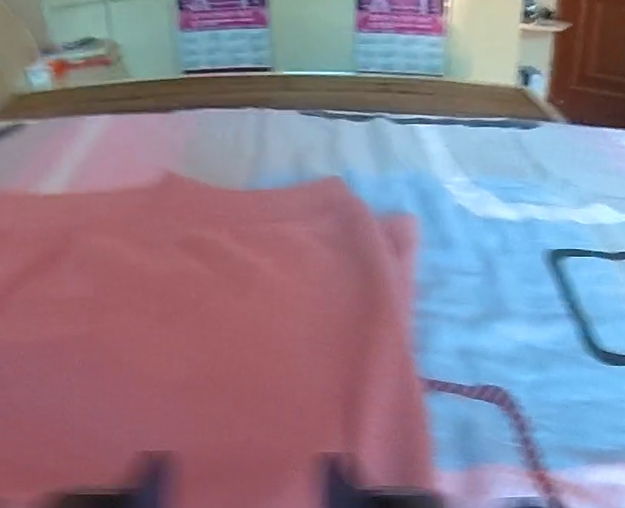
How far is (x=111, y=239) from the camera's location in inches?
14.52

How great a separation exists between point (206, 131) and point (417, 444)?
0.394m

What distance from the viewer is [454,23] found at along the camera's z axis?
91.25 inches

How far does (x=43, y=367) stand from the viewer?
0.873ft

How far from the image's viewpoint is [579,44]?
2.730 meters

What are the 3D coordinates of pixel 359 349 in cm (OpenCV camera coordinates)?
(2.3, 4.6, 27.8)

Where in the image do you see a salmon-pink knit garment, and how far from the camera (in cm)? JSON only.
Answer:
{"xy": [93, 334], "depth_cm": 28.8}

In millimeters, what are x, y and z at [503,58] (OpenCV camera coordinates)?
(873, -898, 2405)

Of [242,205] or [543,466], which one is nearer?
[543,466]

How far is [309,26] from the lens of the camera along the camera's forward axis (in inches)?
91.37

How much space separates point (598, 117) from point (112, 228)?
3242mm

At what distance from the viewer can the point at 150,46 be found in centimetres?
233.9

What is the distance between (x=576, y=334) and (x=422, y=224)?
0.443 ft

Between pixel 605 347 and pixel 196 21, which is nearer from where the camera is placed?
pixel 605 347

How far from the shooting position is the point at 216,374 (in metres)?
0.265

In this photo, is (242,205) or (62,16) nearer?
(242,205)

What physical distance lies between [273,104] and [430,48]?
99.7 centimetres

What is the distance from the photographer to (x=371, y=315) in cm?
30.0
